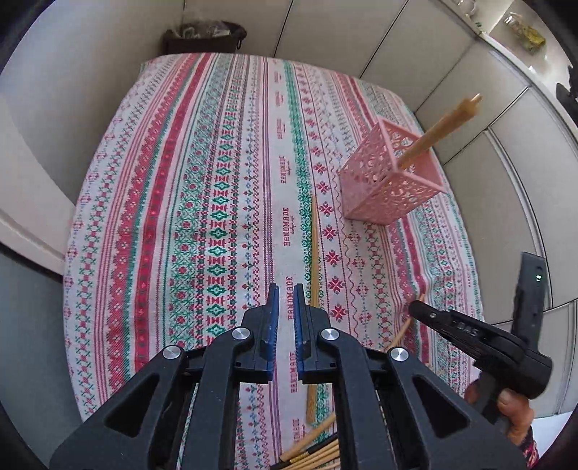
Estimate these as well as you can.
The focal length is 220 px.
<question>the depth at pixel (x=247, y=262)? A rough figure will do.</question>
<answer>20 centimetres.</answer>
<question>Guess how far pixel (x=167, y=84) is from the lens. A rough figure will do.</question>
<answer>25 centimetres.</answer>
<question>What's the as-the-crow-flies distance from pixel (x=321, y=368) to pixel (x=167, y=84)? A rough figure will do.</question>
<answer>39 centimetres.</answer>
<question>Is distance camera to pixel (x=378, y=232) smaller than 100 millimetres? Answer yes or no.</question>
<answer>No.</answer>
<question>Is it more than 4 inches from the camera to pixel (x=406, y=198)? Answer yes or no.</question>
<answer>Yes.</answer>
